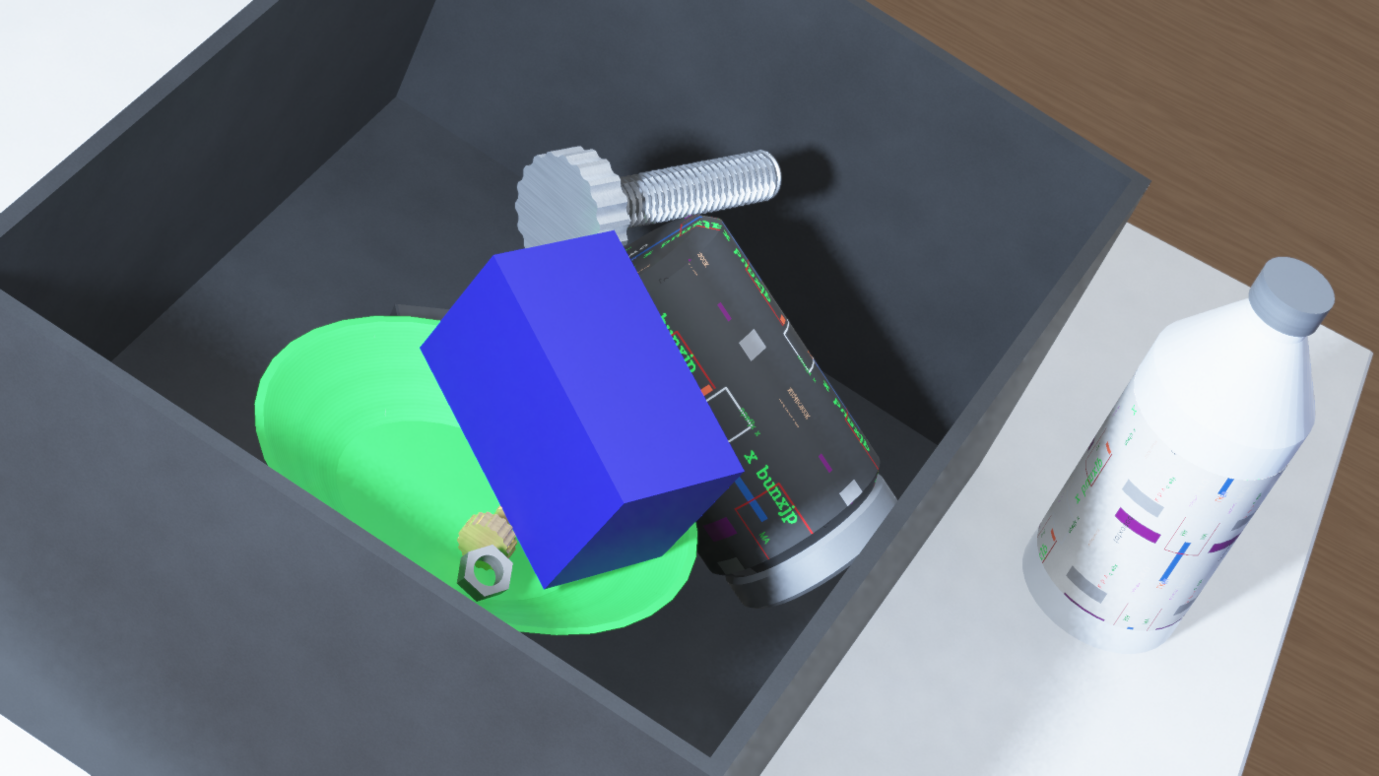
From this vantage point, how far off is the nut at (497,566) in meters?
The depth is 1.29 m.
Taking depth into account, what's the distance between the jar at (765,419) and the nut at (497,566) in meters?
About 0.16 m.
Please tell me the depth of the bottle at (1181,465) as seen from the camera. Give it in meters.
About 1.48 m from the camera.
